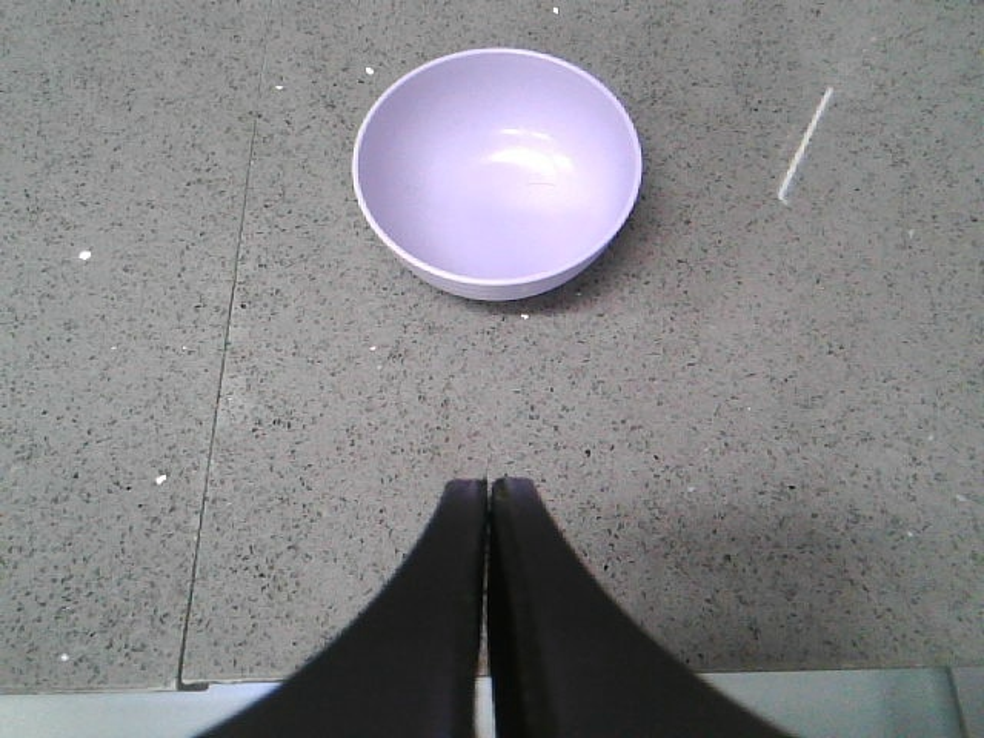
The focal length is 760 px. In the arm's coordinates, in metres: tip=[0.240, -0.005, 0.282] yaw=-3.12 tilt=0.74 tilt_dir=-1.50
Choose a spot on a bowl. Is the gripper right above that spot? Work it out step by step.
Bowl: pixel (497, 160)
Where the gripper would land: (499, 603)
Gap right in the image ≈ -0.003 m
Gap up in the image ≈ 0.219 m
Image right, in the arm's axes = (cos(yaw), sin(yaw)) = (cos(-3.12), sin(-3.12)) = (-1.000, -0.022)
Image up, in the arm's axes = (-sin(yaw), cos(yaw)) = (0.022, -1.000)
Move = gap right · image right + gap up · image up = -0.003 · (-1.000, -0.022) + 0.219 · (0.022, -1.000) = (0.008, -0.219) m
Target = tip + move = (0.240, -0.005) + (0.008, -0.219) = (0.248, -0.224) m
Distance to move = √(0.008² + (-0.219)²) = 0.219 m
Lined up (within 0.02 m)? 0.219 ≥ 0.02, so no
